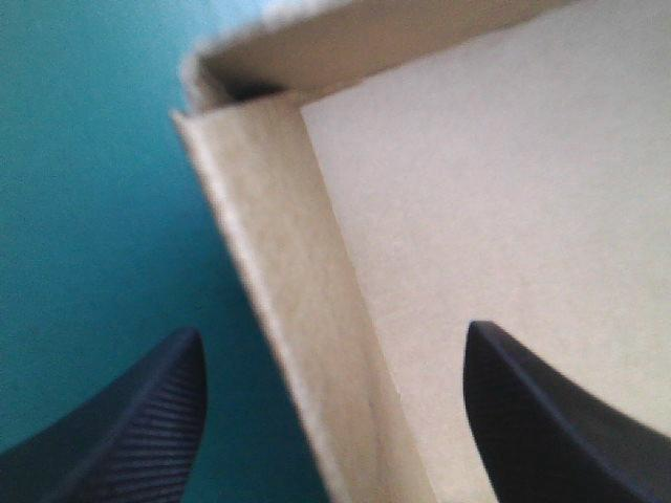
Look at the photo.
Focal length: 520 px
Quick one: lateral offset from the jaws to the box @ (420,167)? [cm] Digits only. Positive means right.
3.1
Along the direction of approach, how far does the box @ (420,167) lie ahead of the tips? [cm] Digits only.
7.9
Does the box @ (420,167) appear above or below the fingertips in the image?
above
